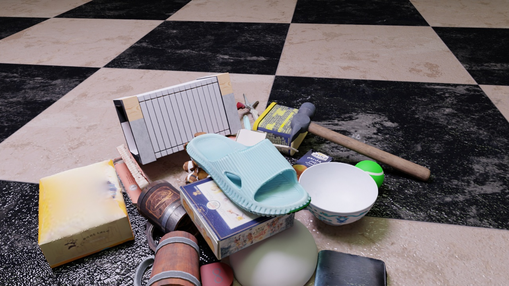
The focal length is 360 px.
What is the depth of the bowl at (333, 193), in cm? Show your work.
Edges: (300, 183), (376, 184)
Actual size ≈ 14.6 cm
Apparent size = √((376 - 300)² + (184 - 183)²) = 76 px
Depth = focal length · actual size / apparent size = 360 · 14.6 / 76 = 69.2 cm
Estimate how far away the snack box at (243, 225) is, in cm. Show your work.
Edges: (212, 251), (294, 213)
Actual size ≈ 15.2 cm
Apparent size = √((294 - 212)² + (251 - 213)²) = 90 px
Depth = focal length · actual size / apparent size = 360 · 15.2 / 90 = 60.8 cm
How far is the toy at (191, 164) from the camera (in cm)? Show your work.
Edges: (195, 133), (198, 180)
Actual size ≈ 10.2 cm
Apparent size = √((198 - 195)² + (180 - 133)²) = 47 px
Depth = focal length · actual size / apparent size = 360 · 10.2 / 47 = 78.1 cm
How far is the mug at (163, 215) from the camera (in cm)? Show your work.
Edges: (162, 180), (153, 250)
Actual size ≈ 13.1 cm
Apparent size = √((162 - 153)² + (250 - 180)²) = 71 px
Depth = focal length · actual size / apparent size = 360 · 13.1 / 71 = 66.4 cm
